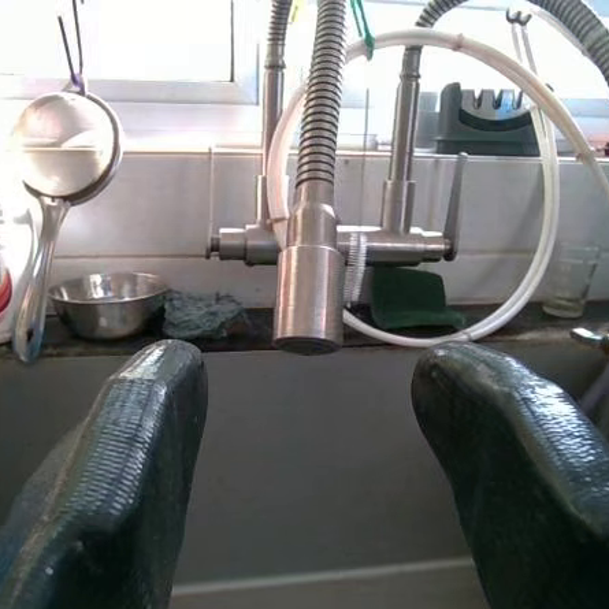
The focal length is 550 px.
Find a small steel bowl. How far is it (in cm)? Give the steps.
Position in the image: (104, 307)
Edges: (54, 308), (162, 303)
Size in the image = √((162 − 54)² + (308 − 303)²) = 108 px
Actual size ≈ 7.6 cm
Distance = focal length × actual size / size in the image = 550 × 7.6 / 108 = 38.7 cm
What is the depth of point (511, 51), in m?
0.429
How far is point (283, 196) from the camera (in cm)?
38.1
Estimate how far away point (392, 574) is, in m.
0.488
